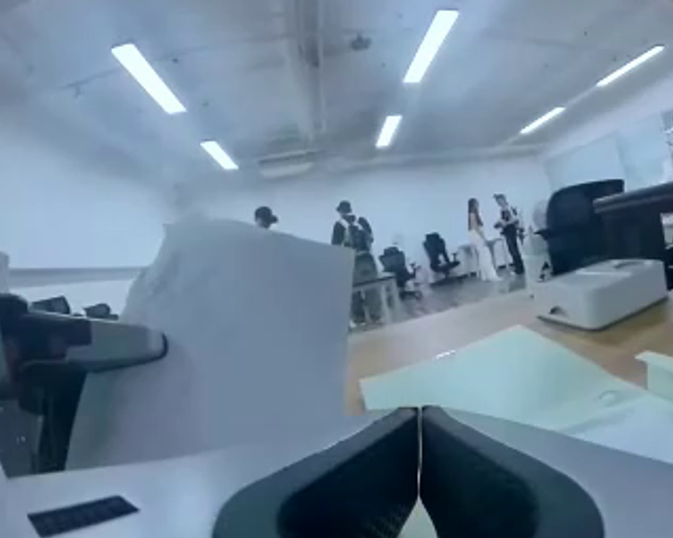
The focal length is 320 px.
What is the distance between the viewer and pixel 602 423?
9.65 inches

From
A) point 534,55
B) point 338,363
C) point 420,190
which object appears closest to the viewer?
point 338,363

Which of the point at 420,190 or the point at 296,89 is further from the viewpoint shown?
the point at 420,190

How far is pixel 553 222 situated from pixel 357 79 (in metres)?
3.904

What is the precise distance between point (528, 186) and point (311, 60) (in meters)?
4.199

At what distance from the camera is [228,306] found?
300mm

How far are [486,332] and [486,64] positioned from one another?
176.32 inches

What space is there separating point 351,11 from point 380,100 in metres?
1.805

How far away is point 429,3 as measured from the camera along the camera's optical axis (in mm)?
2675

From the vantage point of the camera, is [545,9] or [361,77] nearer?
[545,9]

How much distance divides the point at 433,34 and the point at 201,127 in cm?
355.3

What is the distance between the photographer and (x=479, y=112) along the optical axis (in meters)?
4.811

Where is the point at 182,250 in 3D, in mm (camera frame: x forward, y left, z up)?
(326, 156, 18)

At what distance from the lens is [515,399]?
1.171ft

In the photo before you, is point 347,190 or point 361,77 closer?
point 361,77

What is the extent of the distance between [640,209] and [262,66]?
13.169 ft

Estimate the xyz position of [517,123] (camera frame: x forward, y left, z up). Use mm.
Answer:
(4778, -3167, 2674)

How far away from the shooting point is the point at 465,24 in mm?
2906

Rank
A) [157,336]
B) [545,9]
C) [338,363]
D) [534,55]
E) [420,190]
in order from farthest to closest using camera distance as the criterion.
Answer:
[420,190] → [534,55] → [545,9] → [338,363] → [157,336]

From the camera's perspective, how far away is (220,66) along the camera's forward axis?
3328mm

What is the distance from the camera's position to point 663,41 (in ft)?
7.726

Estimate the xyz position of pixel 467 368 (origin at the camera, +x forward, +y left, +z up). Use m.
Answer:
(0.484, -0.207, -0.167)

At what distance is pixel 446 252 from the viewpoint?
5296 mm
